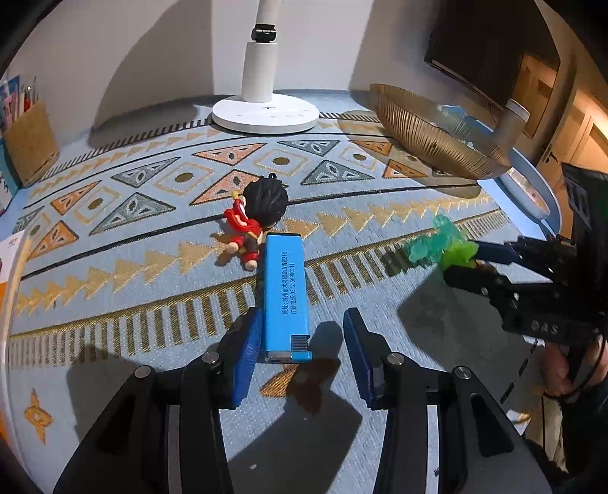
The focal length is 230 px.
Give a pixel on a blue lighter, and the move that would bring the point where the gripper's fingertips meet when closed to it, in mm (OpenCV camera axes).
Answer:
(285, 296), offset (-8, -12, -7)

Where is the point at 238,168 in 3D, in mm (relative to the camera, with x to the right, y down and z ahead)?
(-61, -83, 211)

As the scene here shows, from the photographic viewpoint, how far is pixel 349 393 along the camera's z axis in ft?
0.355

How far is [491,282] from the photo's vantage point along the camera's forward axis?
0.119m

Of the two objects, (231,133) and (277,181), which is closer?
(277,181)

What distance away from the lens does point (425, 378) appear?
0.062 m

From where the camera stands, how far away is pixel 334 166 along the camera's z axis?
0.776 ft

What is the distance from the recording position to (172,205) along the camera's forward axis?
16.9 cm

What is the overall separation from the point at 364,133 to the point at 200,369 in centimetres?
36.1

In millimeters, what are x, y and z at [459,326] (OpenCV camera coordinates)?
(119, 55, 141)

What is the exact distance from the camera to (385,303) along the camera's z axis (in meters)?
0.146

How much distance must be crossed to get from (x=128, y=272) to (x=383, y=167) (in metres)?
0.278

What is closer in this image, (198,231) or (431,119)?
(198,231)

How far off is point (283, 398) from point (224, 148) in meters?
0.243

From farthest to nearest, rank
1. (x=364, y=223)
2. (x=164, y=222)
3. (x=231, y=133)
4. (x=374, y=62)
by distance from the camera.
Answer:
(x=374, y=62) > (x=231, y=133) > (x=364, y=223) > (x=164, y=222)

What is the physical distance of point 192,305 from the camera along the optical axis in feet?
0.409

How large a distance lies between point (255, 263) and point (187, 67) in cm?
36.7

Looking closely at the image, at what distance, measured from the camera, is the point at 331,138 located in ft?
0.920
